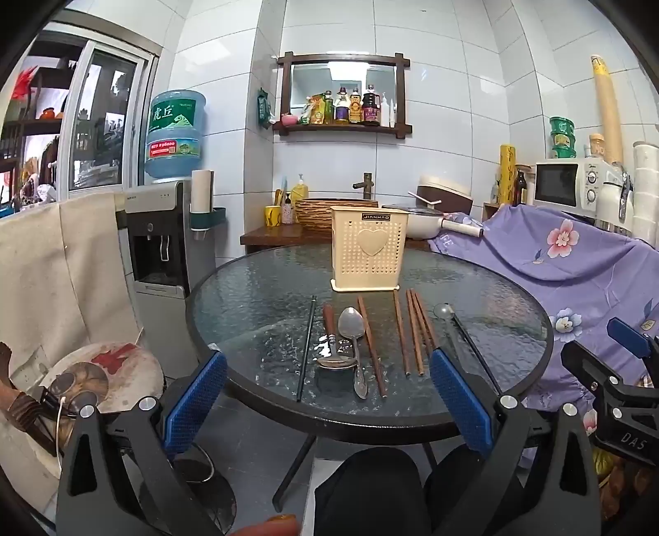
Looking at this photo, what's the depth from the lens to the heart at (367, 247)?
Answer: around 45.7 centimetres
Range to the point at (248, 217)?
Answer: around 110.4 centimetres
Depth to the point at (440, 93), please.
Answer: around 111.0 centimetres
